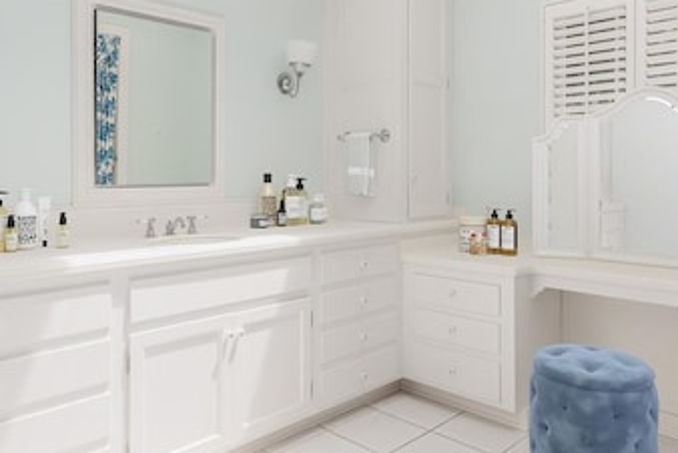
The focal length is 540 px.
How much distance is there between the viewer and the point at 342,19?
335 centimetres

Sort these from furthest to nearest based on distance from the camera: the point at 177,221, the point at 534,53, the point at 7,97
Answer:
the point at 534,53
the point at 177,221
the point at 7,97

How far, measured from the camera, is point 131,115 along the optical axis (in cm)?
252

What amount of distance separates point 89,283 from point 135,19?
1350 mm

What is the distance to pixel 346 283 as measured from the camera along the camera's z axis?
278 centimetres

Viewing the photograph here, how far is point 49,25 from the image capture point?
2215 mm

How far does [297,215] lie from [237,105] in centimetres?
71

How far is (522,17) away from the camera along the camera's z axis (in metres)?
3.15

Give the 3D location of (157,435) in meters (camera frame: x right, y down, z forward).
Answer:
(-0.69, 0.78, 2.10)

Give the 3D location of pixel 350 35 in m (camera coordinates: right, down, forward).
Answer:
(0.06, -1.22, 3.33)

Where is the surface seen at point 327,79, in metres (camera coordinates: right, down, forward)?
(-0.08, -0.97, 3.44)

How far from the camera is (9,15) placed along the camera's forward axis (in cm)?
210

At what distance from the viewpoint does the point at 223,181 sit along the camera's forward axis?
115 inches

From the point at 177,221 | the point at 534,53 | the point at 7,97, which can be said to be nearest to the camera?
the point at 7,97

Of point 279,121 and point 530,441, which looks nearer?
point 530,441

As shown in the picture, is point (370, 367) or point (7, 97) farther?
point (370, 367)

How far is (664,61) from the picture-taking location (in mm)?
2632

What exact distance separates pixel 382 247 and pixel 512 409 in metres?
1.00

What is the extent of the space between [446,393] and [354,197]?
1.24 metres

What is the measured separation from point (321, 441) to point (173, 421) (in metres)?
0.78

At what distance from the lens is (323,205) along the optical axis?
320cm

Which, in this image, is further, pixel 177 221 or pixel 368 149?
pixel 368 149

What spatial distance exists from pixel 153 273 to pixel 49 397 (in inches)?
20.3
